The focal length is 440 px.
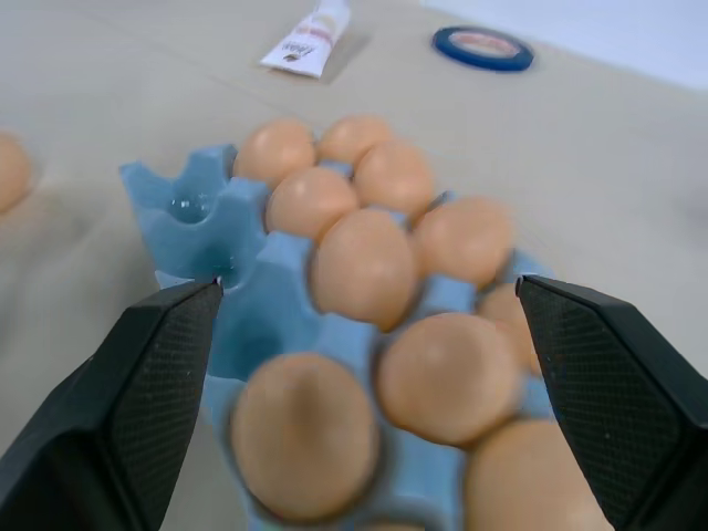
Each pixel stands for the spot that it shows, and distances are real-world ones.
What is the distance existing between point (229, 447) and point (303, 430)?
0.082ft

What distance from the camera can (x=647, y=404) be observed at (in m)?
0.06

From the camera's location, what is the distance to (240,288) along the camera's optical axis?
0.544ft

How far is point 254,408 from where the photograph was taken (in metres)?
0.12

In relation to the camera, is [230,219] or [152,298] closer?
[152,298]

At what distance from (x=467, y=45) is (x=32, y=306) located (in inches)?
19.89

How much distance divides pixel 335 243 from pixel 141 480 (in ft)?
0.36

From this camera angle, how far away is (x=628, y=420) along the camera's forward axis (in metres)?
0.07

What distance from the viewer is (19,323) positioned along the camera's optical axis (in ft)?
0.58

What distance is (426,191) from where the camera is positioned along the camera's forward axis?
21.4 cm

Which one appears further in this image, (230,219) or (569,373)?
(230,219)

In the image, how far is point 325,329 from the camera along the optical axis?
14.4cm

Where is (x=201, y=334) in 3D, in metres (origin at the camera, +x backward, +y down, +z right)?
(-0.091, 0.015, -0.030)

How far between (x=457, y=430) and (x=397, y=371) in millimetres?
24

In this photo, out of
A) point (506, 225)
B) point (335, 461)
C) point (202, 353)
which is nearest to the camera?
point (202, 353)

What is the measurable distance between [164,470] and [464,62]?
0.49m

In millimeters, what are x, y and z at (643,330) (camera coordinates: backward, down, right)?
(-69, 11, 47)

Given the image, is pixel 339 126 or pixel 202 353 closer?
pixel 202 353

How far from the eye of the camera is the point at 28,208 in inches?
9.03

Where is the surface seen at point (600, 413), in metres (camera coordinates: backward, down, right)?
(-0.071, 0.025, 0.042)

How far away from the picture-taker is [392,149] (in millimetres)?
212

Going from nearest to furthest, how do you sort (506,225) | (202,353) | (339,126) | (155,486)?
(155,486) < (202,353) < (506,225) < (339,126)

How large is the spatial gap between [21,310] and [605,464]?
0.21 m
